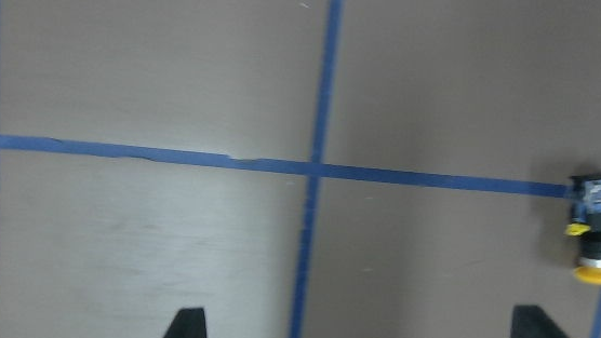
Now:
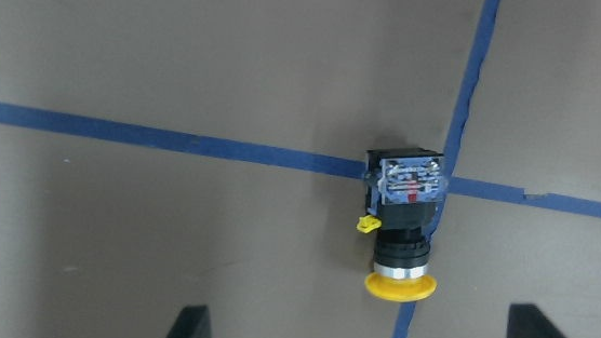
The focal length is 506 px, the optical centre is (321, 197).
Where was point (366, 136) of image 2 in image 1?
[568, 166]
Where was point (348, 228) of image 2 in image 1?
[556, 234]
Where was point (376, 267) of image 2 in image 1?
[582, 261]
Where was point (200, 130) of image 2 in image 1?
[452, 170]
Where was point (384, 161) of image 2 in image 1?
[587, 183]
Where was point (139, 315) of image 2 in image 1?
[411, 300]
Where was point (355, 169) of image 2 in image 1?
[559, 190]
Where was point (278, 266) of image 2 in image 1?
[505, 263]
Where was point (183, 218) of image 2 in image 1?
[440, 231]
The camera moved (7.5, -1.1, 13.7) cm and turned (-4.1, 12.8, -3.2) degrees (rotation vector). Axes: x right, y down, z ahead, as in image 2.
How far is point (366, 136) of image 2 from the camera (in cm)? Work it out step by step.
Same point in image 1: (568, 166)
Lens distortion: small
Without the rotation = (568, 166) rotated by (4.1, -12.8, 3.2) degrees = (443, 143)
Shift in x = 443 - 366 = 77 px
Pixels from centre = 443 - 321 = 122 px
Depth = (focal length × move right - pixels from centre × move ahead) / shift = (506 × 7.5 - 122 × 13.7) / 77 = (3795 - 1671.4) / 77 = 2123.6 / 77 = 27.6 cm
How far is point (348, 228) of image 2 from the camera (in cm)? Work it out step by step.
Same point in image 1: (556, 234)
Lens distortion: small
Without the rotation = (556, 234) rotated by (4.1, -12.8, 3.2) degrees = (428, 205)
Shift in x = 428 - 348 = 80 px
Pixels from centre = 428 - 321 = 107 px
Depth = (focal length × move right - pixels from centre × move ahead) / shift = (506 × 7.5 - 107 × 13.7) / 80 = (3795 - 1465.9) / 80 = 2329.1 / 80 = 29.1 cm
